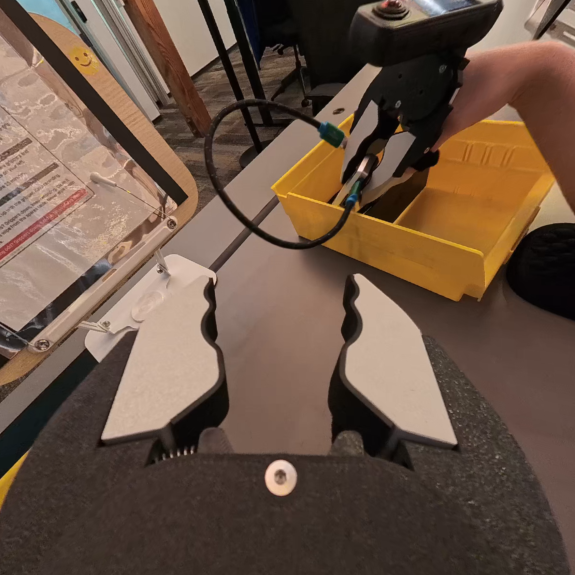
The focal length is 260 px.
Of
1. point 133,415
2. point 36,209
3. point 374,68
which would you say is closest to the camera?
point 133,415

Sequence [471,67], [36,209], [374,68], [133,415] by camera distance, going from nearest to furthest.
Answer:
[133,415]
[471,67]
[36,209]
[374,68]

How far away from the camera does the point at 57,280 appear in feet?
0.93

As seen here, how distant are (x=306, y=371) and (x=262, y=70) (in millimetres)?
4487

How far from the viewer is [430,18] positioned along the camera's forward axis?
18.9 cm

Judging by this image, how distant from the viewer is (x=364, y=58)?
0.20m

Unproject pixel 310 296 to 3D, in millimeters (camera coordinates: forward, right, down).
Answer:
(385, 33, 14)

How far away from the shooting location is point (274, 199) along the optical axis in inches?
21.77

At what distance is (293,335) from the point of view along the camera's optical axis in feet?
1.16

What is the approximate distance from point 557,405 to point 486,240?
209mm

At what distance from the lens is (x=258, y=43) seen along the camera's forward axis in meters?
2.38

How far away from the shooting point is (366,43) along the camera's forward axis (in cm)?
19.6

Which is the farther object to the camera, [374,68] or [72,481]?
[374,68]

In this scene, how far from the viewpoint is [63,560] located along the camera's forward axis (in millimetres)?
38

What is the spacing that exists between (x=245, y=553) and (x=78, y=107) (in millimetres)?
399

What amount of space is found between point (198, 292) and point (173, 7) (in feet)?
18.76

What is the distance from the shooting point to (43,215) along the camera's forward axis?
0.893ft

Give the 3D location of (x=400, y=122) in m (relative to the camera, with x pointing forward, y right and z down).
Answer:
(0.271, 0.114, -0.166)

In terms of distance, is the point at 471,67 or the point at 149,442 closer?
the point at 149,442

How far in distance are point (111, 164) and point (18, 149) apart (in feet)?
0.25

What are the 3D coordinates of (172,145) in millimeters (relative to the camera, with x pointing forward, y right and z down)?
(2965, -1293, -1588)

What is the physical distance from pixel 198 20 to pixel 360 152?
5742 millimetres

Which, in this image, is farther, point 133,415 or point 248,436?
point 248,436
